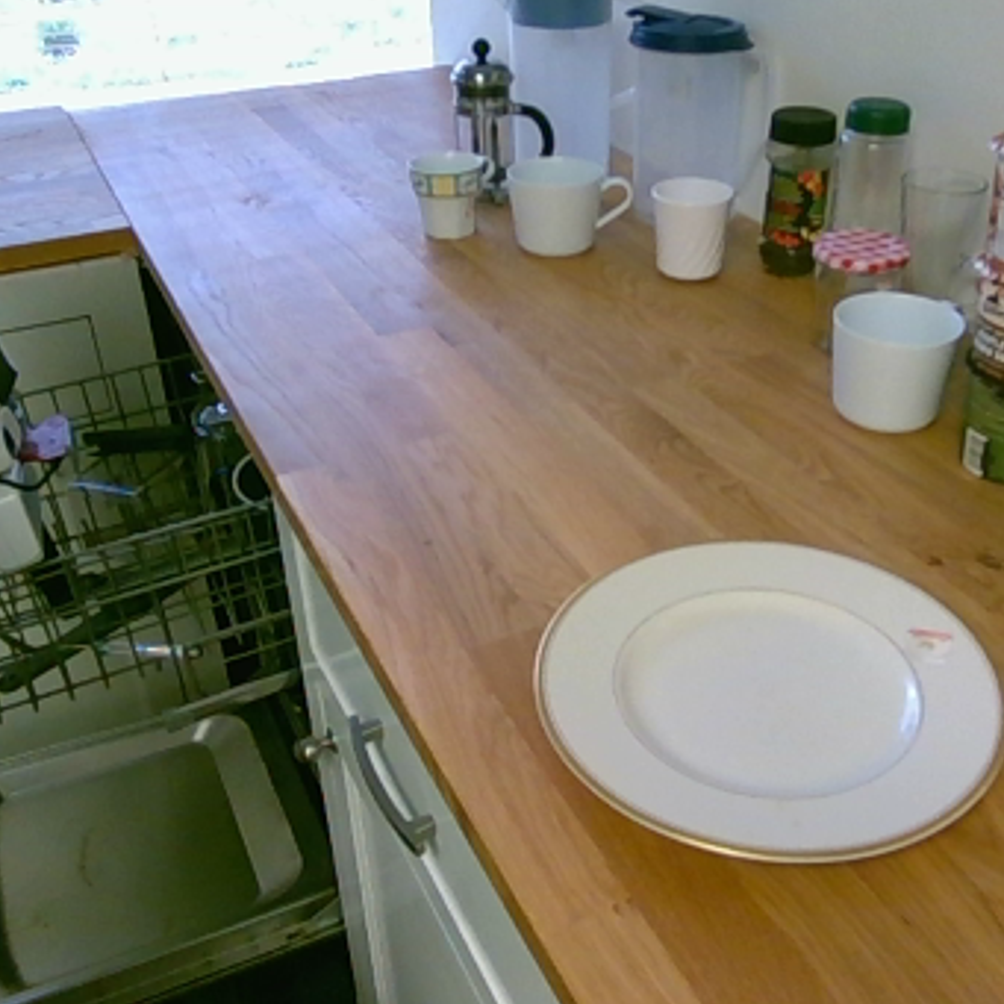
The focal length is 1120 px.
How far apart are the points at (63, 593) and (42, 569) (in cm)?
3.4
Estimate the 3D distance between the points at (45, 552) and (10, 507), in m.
0.106
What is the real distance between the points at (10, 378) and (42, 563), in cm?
22.6
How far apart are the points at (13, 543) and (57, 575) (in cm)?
11.2
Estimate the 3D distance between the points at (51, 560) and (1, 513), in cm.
11.5
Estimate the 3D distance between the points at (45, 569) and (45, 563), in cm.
0.7
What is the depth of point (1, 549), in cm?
92.4
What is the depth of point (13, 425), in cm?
95.8
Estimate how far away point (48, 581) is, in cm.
103.1
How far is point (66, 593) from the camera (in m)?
1.046
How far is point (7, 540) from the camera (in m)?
0.924
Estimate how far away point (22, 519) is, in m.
0.924
